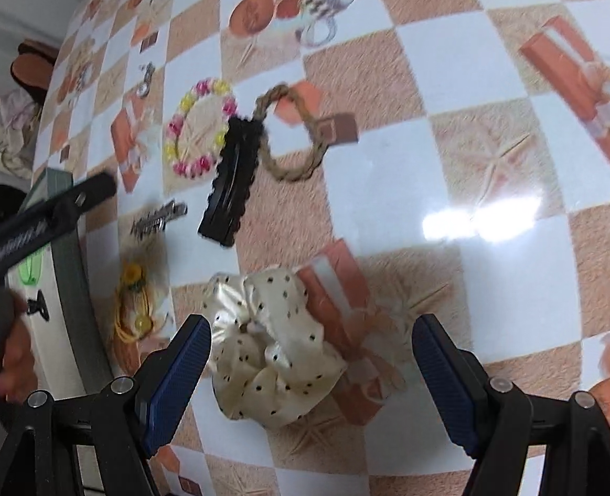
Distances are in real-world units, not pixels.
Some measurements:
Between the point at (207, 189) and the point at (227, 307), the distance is 8.3 cm.
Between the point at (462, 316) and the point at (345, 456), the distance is 10.8 cm.
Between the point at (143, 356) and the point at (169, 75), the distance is 24.2 cm.
